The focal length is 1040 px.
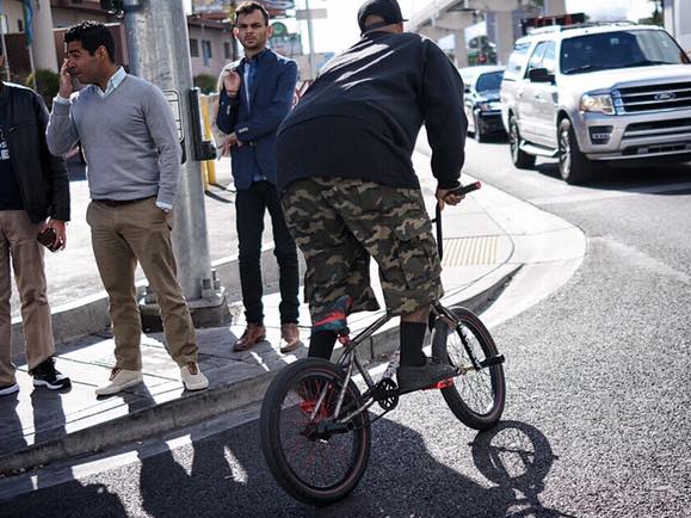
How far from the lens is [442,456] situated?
4.65m

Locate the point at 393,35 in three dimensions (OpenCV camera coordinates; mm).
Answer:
(201, -941, 4381)

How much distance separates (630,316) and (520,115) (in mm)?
10166

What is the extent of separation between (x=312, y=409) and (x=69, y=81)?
2.41 metres

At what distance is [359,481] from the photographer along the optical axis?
4.39 metres

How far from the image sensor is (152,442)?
531cm

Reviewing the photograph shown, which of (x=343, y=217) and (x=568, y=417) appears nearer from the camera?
(x=343, y=217)

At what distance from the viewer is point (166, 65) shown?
7.13 m

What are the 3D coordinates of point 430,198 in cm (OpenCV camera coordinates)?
(115, -82, 1409)

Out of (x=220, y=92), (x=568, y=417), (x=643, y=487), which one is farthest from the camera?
(x=220, y=92)

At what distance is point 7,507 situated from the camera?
177 inches

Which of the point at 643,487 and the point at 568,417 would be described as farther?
the point at 568,417

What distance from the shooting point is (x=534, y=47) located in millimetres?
16784

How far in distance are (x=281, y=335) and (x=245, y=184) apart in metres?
1.01

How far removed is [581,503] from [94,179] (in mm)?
3096

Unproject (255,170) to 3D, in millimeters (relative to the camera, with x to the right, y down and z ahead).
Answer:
(-562, -558, 6522)

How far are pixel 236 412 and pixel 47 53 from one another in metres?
34.4

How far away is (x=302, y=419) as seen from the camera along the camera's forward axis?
4.10m

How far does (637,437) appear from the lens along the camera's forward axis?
468 cm

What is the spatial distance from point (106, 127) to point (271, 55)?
4.91ft

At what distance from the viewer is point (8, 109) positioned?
230 inches

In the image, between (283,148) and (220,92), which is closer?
(283,148)

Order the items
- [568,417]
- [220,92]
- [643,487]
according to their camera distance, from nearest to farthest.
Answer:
[643,487]
[568,417]
[220,92]
